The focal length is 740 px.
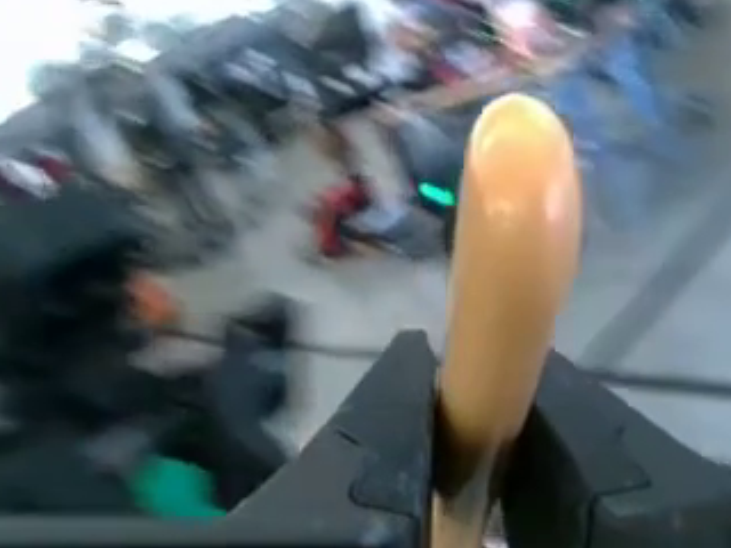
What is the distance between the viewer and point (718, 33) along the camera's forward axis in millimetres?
4213

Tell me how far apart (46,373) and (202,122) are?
479.0 centimetres

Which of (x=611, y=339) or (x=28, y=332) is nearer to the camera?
(x=28, y=332)

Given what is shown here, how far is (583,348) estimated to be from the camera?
2.654 meters

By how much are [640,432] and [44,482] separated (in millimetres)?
190

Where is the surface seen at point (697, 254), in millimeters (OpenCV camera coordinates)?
(1307, -78, 2902)

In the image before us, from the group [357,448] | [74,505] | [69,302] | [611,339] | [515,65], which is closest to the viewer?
[357,448]

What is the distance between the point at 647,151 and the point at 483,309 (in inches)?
158.61

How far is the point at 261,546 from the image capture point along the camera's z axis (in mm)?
35

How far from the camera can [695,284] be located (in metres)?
2.710

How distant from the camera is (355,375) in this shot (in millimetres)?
3350

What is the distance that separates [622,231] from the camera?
3.413 meters

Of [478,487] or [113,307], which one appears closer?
[478,487]

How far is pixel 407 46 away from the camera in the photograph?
4.056 m

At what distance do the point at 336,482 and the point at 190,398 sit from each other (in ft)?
0.687

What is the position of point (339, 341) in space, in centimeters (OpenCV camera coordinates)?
(-13.3, 33.9, 379.7)

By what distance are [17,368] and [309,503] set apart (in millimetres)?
209

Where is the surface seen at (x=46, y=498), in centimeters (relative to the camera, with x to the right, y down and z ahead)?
(-9.1, 6.4, 21.3)

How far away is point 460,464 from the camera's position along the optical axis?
0.086m

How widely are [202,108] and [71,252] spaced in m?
4.779

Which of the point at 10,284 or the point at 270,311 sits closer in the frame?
the point at 10,284

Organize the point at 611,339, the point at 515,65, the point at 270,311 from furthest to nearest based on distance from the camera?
the point at 515,65
the point at 611,339
the point at 270,311

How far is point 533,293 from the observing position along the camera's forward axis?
0.070 metres
